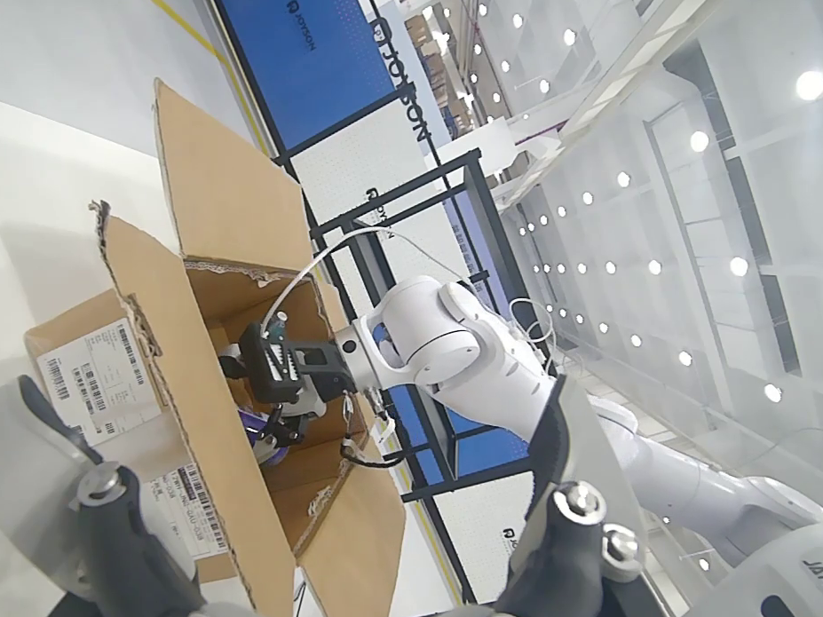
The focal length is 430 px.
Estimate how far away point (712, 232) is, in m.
4.233
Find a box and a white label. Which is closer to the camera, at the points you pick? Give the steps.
Box: pixel (324, 512), depth ≈ 37.1 cm
White label: pixel (95, 379), depth ≈ 31.7 cm
Depths: 31.7 < 37.1
Closer: white label
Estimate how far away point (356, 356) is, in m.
0.424
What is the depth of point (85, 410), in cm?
32.4
